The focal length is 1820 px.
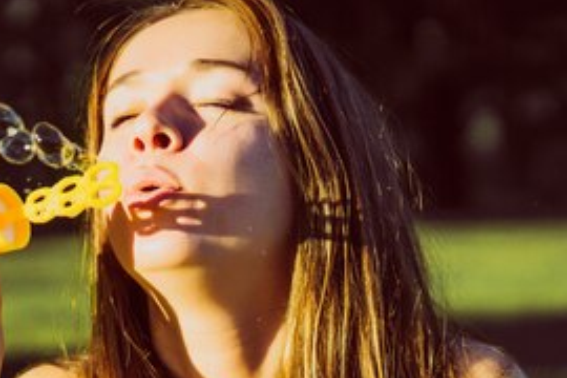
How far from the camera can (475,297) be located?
9.55 meters

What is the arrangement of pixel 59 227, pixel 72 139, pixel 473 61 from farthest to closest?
pixel 473 61 → pixel 59 227 → pixel 72 139

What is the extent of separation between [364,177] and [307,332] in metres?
0.20

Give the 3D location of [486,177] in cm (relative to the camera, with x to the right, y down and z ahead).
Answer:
(385, -22, 3497)

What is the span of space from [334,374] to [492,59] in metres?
23.1

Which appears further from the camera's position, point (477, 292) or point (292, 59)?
point (477, 292)

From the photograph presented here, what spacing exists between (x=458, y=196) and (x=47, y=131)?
23.9 m

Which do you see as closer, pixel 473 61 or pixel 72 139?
pixel 72 139

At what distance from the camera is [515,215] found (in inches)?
797

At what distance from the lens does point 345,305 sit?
214 cm

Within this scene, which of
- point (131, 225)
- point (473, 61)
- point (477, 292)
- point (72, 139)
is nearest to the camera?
point (131, 225)

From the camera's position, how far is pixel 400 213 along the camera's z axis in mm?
2238

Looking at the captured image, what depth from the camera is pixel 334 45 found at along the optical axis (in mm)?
2509

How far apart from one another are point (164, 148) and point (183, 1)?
0.36 meters

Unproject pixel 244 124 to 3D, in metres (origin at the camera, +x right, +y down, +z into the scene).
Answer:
(-0.04, -0.07, 2.06)

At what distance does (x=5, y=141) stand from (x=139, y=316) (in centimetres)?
36

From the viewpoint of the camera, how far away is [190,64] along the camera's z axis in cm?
210

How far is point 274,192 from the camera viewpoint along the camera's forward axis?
2.08 m

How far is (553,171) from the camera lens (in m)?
34.1

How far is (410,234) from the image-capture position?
225cm

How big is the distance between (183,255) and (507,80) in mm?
23669

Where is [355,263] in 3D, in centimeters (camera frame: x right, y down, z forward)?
(9, 9, 216)

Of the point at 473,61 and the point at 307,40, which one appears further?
the point at 473,61
